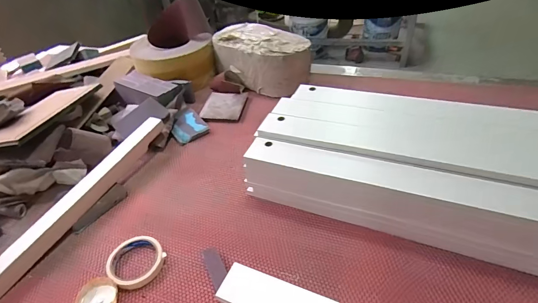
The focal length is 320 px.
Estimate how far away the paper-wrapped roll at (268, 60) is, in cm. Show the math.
Endpoints: (212, 43), (310, 71)
Actual span ≈ 28.2 cm
Apparent span = sqrt((310 - 212)^2 + (71 - 43)^2) = 102 px
Depth = focal length * actual span / apparent span = 320 * 28.2 / 102 = 88.5 cm
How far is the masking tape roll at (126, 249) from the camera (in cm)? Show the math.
Endpoints: (113, 282), (158, 241)
Actual span ≈ 10.3 cm
Apparent span = sqrt((158 - 113)^2 + (282 - 241)^2) = 61 px
Depth = focal length * actual span / apparent span = 320 * 10.3 / 61 = 54.0 cm
